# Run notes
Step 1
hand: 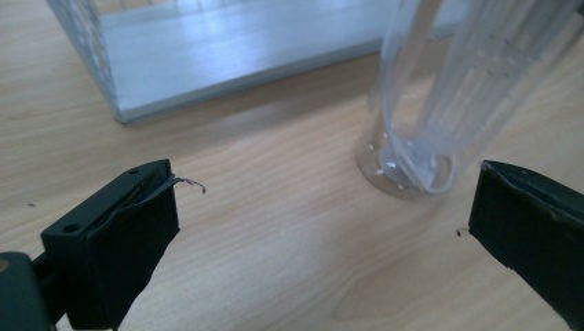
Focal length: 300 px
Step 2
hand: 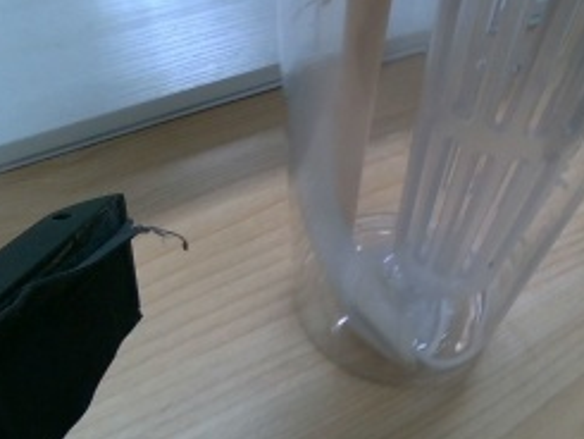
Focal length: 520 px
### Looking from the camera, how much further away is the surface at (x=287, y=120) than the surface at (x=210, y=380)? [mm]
69 millimetres

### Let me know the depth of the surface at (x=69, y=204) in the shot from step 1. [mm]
200 millimetres

